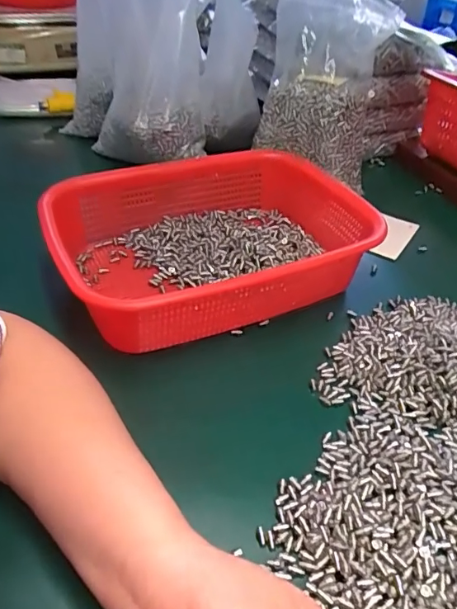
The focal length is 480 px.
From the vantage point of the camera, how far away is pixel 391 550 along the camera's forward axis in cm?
28.1

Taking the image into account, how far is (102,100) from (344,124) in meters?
0.405

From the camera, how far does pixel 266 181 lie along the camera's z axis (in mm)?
559

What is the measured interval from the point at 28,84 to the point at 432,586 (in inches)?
40.13

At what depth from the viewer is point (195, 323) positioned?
387 millimetres

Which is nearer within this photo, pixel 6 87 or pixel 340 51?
pixel 340 51

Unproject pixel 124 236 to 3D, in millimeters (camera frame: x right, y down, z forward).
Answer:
(-112, -74, 522)

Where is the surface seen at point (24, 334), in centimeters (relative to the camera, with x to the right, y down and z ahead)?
(-13.5, 2.0, 31.8)

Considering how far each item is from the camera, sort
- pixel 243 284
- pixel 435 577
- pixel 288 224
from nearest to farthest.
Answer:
pixel 435 577
pixel 243 284
pixel 288 224

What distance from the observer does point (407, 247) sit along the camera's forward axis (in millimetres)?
548

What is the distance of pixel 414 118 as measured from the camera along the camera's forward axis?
70.5 centimetres

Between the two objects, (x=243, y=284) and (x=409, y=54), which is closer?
(x=243, y=284)

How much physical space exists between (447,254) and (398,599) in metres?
0.387

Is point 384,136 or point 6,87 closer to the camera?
point 384,136

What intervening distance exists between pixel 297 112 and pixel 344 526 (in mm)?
474

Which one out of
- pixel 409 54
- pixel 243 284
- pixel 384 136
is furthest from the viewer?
pixel 384 136

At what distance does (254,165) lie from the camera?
21.61 inches

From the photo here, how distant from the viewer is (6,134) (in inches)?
33.42

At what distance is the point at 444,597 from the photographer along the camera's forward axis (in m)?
0.264

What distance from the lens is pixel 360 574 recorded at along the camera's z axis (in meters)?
0.269

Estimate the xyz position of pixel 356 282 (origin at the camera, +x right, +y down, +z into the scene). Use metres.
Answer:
(0.130, -0.022, 0.487)

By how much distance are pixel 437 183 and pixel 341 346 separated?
356mm

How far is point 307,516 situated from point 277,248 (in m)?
0.295
